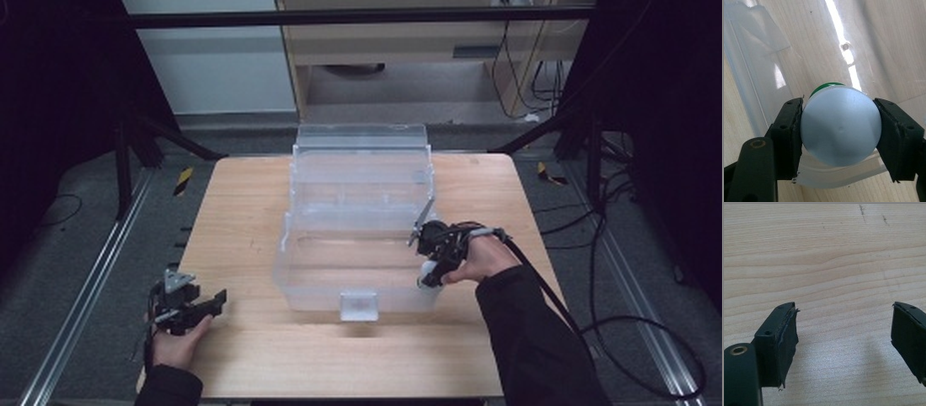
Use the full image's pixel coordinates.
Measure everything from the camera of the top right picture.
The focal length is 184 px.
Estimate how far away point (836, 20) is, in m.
0.181
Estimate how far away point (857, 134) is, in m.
0.082
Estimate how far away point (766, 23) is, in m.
0.181
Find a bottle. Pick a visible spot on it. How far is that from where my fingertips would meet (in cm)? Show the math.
Where the fingertips would meet: pixel (836, 111), depth ≈ 11.2 cm
Bottle: pixel (839, 126), depth ≈ 8.2 cm
Forward = object depth − fingertip depth = 8.2 − 11.2 = -3.0 cm
Right of the fingertips ≈ -0.1 cm
Down from the fingertips ≈ 0.5 cm
Distance = √(forward² + right² + down²) = √((-3.0)² + (-0.1)² + 0.5²) = 3.0 cm
